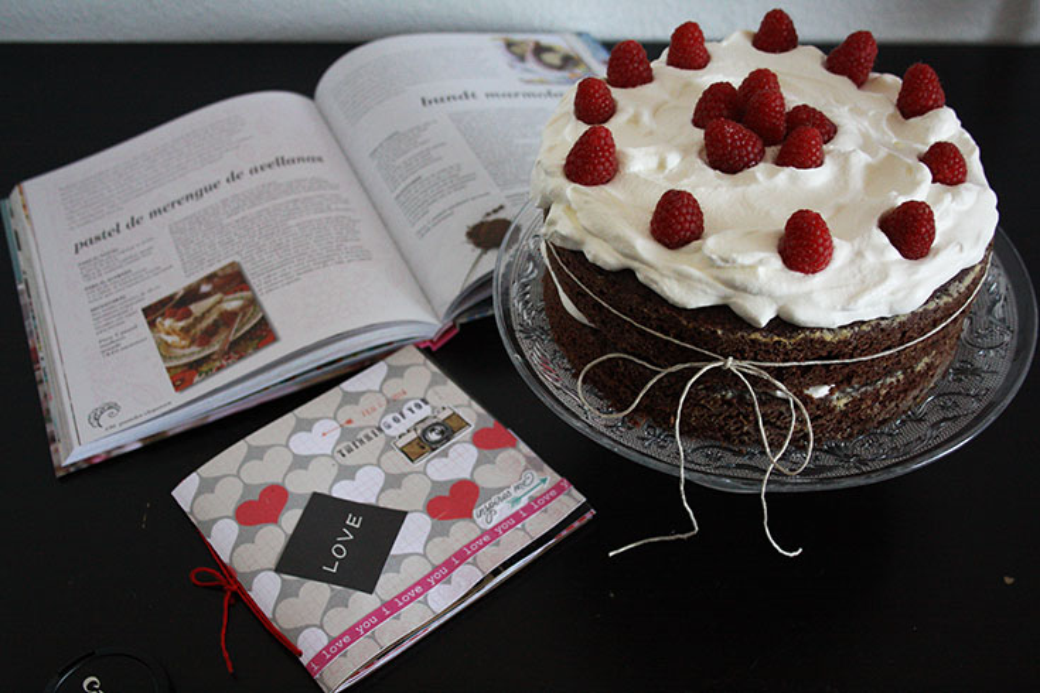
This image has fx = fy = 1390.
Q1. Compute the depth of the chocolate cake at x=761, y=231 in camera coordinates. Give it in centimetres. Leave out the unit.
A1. 56.6

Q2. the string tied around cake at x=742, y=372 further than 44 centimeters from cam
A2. yes

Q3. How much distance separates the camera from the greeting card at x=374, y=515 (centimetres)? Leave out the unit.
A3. 61.5

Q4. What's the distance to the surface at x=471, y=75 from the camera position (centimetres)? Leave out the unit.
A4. 82.1

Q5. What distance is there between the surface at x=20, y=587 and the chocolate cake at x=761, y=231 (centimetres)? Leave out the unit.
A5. 34.9

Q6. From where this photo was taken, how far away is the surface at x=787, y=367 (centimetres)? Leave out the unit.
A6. 57.5

